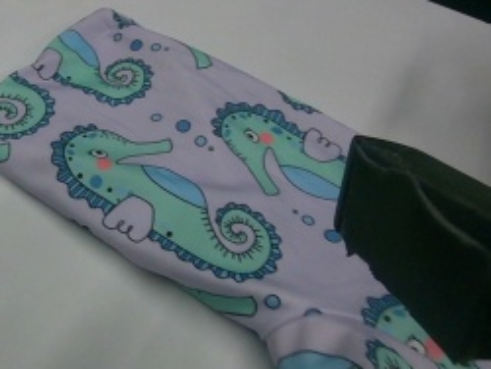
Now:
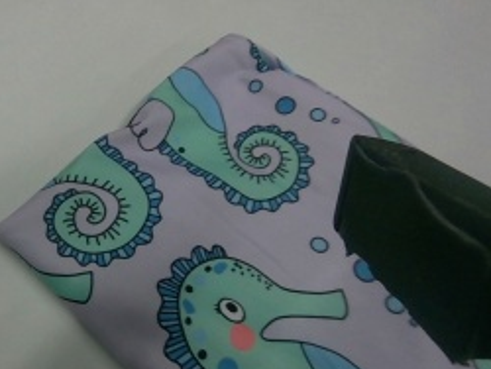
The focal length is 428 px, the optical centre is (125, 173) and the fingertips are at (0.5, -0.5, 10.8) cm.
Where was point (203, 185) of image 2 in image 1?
[81, 93]
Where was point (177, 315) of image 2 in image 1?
[63, 156]
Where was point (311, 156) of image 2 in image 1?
[152, 71]
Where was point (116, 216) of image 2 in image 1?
[24, 114]
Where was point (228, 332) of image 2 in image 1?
[96, 163]
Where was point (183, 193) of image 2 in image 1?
[68, 99]
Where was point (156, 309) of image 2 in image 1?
[50, 155]
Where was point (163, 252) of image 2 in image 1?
[56, 129]
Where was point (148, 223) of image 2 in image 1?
[46, 116]
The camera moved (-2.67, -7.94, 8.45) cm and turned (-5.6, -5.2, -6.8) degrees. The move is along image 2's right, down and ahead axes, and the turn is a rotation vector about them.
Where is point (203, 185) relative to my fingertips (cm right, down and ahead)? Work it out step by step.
Match in image 1: (81, 93)
Lens distortion: small
Corrected for the turn = (81, 93) rotated by (5.6, 5.2, 6.8) degrees = (132, 47)
Parallax in y = 47 - 185 = -138 px
Pixels from centre = 47 - 173 = -126 px
Depth = (focal length × move down - pixels from centre × move ahead) / parallax = (428 × (-7.94) - (-126) × 8.45) / (-138) = (-3398.32 - (-1064.7)) / (-138) = -2333.62 / (-138) = 16.9 cm
Right of the camera = (x - centre x) × depth / focal length = (203 - 125) × 16.9 / 428 = 3.1 cm
Down from the camera = (y - centre y) × depth / focal length = (185 - 173) × 16.9 / 428 = 0.5 cm
From the fingertips = (right, down, depth) - fingertips = (3.1, 0.5, 16.9) - (0.5, -0.5, 10.8) = (2.6, 1.0, 6.1) cm
Would closing now pinch that exact spot? no
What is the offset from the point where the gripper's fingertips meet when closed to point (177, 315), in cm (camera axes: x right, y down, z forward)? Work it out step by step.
Match in image 1: (63, 156)
Lens distortion: small
Corrected for the turn = (63, 156) rotated by (5.6, 5.2, 6.8) degrees = (107, 109)
Parallax in y = 109 - 315 = -206 px
Pixels from centre = 109 - 173 = -64 px
Depth = (focal length × move down - pixels from centre × move ahead) / parallax = (428 × (-7.94) - (-64) × 8.45) / (-206) = (-3398.32 - (-540.8)) / (-206) = -2857.52 / (-206) = 13.9 cm
Right of the camera = (x - centre x) × depth / focal length = (177 - 125) × 13.9 / 428 = 1.7 cm
Down from the camera = (y - centre y) × depth / focal length = (315 - 173) × 13.9 / 428 = 4.6 cm
From the fingertips = (right, down, depth) - fingertips = (1.7, 4.6, 13.9) - (0.5, -0.5, 10.8) = (1.2, 5.1, 3.1) cm
Would closing now pinch that exact spot? no
